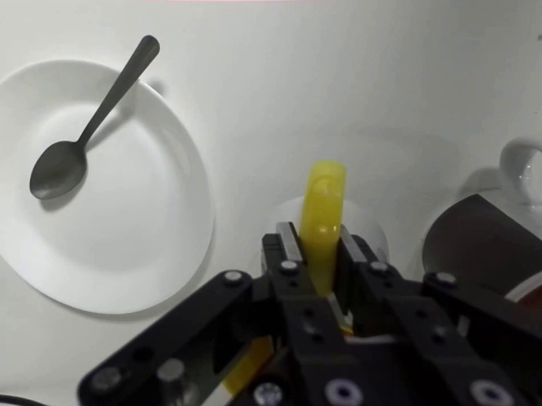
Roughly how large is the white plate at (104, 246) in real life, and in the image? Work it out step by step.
Physical size ≈ 18.5 cm
Edge pixels: (7, 77), (170, 295)
Size in pixels = √((170 - 7)² + (295 - 77)²) = 272 px
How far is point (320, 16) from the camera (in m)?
0.226
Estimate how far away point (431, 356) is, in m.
0.081
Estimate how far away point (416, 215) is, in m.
0.252
